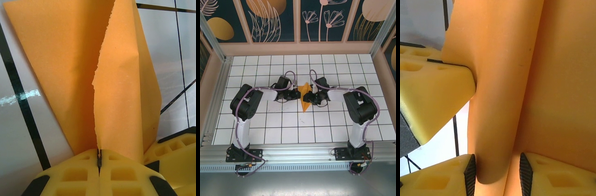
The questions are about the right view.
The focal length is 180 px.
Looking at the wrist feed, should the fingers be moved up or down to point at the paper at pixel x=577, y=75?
Up.
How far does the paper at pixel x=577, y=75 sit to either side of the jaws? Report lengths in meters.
Right by 0.028 m.
